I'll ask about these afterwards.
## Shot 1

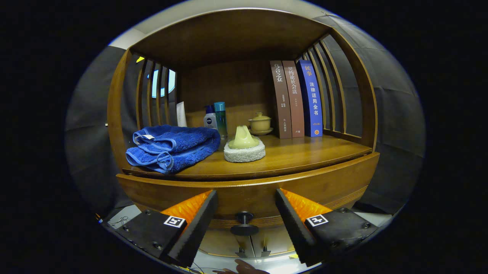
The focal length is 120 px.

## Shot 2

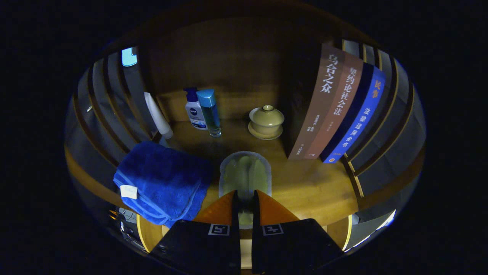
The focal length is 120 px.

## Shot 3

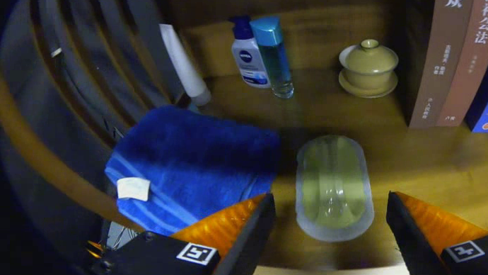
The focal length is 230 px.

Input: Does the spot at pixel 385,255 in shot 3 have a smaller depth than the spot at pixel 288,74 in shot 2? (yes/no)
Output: Yes
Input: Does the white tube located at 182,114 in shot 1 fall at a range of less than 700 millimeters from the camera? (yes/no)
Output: Yes
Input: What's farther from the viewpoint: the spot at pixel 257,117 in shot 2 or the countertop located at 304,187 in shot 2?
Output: The spot at pixel 257,117 in shot 2
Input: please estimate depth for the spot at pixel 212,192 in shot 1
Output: 122 millimeters
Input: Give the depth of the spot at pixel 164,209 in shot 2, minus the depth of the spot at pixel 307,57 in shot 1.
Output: -183 millimeters
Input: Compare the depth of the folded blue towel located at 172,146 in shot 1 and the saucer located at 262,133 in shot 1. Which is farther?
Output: The saucer
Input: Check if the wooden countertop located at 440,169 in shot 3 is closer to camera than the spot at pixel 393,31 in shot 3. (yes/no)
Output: Yes
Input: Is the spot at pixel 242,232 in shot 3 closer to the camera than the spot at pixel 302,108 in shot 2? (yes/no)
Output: Yes
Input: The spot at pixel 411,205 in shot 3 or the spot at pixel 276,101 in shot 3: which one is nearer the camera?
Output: The spot at pixel 411,205 in shot 3
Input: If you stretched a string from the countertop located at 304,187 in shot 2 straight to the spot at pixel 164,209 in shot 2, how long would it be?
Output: 256 millimeters
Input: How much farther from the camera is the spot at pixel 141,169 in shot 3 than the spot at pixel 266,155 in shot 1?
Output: 34 millimeters
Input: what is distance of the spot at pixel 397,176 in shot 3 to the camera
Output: 204 millimeters
